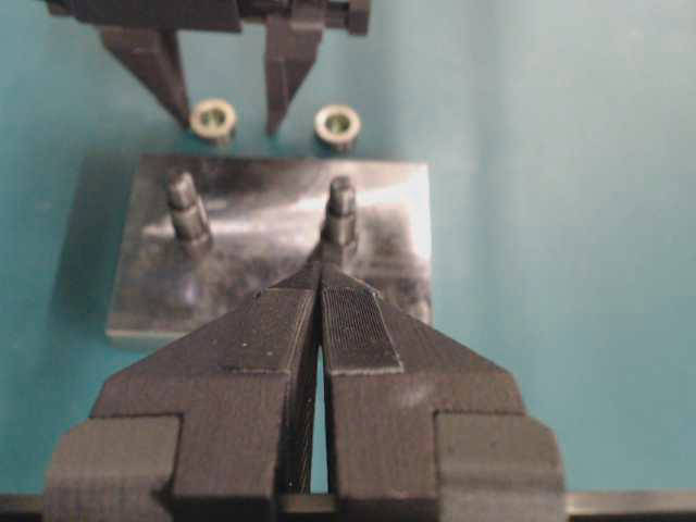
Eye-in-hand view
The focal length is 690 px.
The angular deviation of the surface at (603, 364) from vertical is 90°.
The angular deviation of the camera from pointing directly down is 27°.
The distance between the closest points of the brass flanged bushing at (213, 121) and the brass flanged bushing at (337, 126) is 44 mm.
